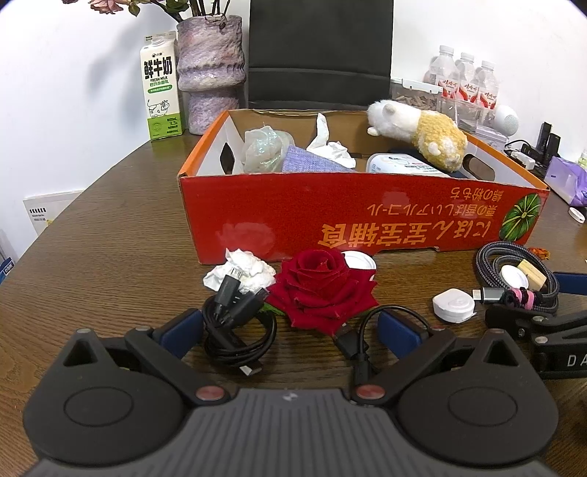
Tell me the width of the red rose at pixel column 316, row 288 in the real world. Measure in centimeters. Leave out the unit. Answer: 4.9
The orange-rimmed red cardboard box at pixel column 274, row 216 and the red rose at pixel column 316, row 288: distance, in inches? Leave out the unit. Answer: 2.3
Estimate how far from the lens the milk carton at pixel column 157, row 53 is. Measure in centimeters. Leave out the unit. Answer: 39.2
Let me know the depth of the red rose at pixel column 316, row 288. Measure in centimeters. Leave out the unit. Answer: 13.9
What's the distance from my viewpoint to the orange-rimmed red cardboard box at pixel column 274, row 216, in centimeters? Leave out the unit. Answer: 17.2
